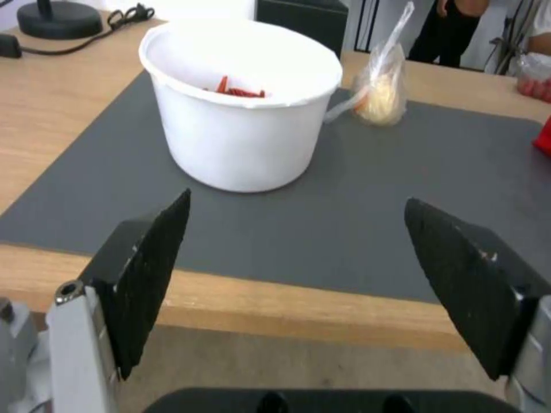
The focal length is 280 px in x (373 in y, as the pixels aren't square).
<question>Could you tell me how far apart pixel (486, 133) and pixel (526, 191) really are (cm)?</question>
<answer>~14.2 cm.</answer>
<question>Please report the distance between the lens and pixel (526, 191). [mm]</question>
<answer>~386 mm.</answer>
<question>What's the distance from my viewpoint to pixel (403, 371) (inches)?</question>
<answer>~40.7 in.</answer>
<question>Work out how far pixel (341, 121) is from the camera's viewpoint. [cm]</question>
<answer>~45.4 cm.</answer>
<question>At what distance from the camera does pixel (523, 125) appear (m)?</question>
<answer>~0.544 m.</answer>
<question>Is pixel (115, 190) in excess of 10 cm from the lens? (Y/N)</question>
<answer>Y.</answer>
